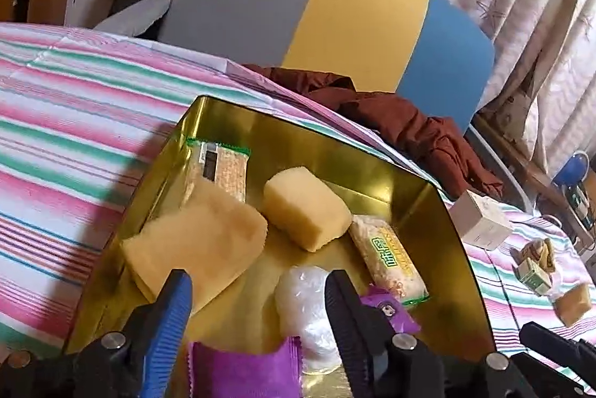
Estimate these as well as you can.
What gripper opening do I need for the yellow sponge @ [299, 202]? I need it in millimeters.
75 mm.
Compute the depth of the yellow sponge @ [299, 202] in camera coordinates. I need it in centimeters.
26.1 cm.
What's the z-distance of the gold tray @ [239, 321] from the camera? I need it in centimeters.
20.5 cm.
